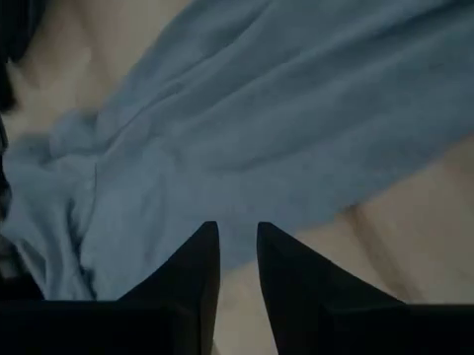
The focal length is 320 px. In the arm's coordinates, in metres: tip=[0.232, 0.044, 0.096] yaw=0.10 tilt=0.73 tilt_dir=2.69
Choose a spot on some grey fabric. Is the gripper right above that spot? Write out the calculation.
Grey fabric: pixel (289, 100)
Going straight down, the gripper lands at: (330, 210)
Gap right in the image ≈ -0.022 m
Gap up in the image ≈ 0.068 m
Image right, in the arm's axes = (cos(yaw), sin(yaw)) = (cos(0.10), sin(0.10)) = (0.995, 0.100)
Image up, in the arm's axes = (-sin(yaw), cos(yaw)) = (-0.100, 0.995)
Move = gap right × image right + gap up × image up = -0.022 × (0.995, 0.100) + 0.068 × (-0.100, 0.995) = (-0.029, 0.065) m
Goal = tip + move = (0.232, 0.044) + (-0.029, 0.065) = (0.203, 0.109) m
Length of the move = √((-0.029)² + 0.065²) = 0.071 m
Lined up (within 0.02 m)? 0.071 ≥ 0.02, so no
